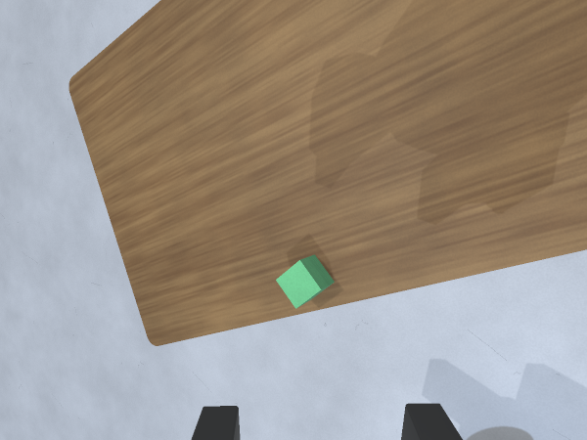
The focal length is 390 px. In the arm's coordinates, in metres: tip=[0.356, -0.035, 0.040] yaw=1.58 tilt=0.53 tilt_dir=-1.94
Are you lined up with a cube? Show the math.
Cube: pixel (304, 281)
Where the gripper would land: (404, 317)
Gap right in the picture ≈ -0.047 m
Gap up in the picture ≈ 0.018 m
Picture right, in the arm's axes = (cos(yaw), sin(yaw)) = (cos(1.58), sin(1.58)) = (-0.009, 1.000)
Picture up, in the arm's axes = (-sin(yaw), cos(yaw)) = (-1.000, -0.009)
Move = gap right * picture right + gap up * picture up = -0.047 * (-0.009, 1.000) + 0.018 * (-1.000, -0.009) = (-0.018, -0.047) m
New position = tip + move = (0.356, -0.035) + (-0.018, -0.047) = (0.338, -0.082) m
Distance to move = sqrt((-0.018)^2 + (-0.047)^2) = 0.050 m
Lined up (within 0.02 m)? 0.050 >= 0.02, so no
